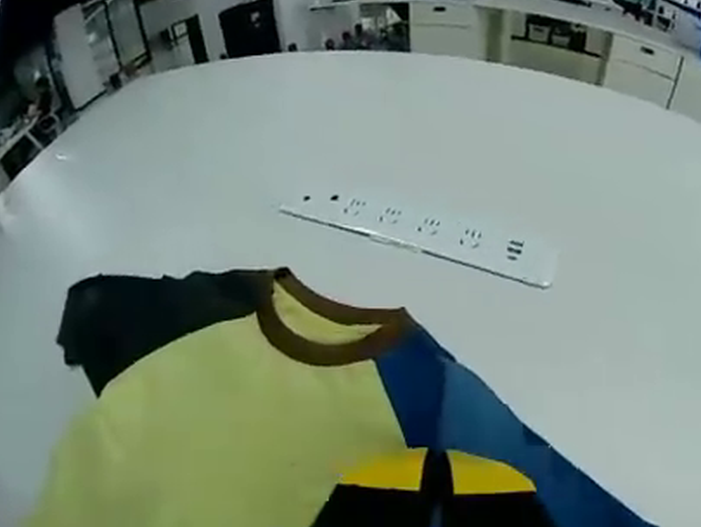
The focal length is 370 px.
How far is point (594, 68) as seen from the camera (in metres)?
2.839

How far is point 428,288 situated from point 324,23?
106.52 inches

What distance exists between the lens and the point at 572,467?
0.173 metres

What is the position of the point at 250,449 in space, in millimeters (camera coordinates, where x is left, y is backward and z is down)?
(76, -227, 127)

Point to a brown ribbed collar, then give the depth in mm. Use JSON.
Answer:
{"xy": [326, 319], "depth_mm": 288}

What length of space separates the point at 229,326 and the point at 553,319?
271mm

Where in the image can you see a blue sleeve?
(508, 442)

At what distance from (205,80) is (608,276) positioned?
1102 millimetres

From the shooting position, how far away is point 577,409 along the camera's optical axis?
20.4cm

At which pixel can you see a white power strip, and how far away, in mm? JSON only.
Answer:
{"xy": [426, 227], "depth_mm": 352}

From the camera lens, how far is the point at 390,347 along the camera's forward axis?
261mm

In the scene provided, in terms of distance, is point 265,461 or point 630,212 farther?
point 630,212

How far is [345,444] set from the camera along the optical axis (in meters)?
0.220

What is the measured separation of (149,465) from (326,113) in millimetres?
548

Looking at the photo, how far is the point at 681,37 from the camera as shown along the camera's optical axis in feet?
4.184

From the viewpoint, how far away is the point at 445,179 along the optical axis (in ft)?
1.317

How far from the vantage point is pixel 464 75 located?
25.48 inches

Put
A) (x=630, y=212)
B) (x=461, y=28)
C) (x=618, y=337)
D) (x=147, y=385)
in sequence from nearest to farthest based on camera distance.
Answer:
1. (x=618, y=337)
2. (x=147, y=385)
3. (x=630, y=212)
4. (x=461, y=28)

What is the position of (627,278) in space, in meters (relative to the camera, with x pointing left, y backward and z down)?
(-0.254, -0.267, 0.011)

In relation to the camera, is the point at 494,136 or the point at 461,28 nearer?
the point at 494,136
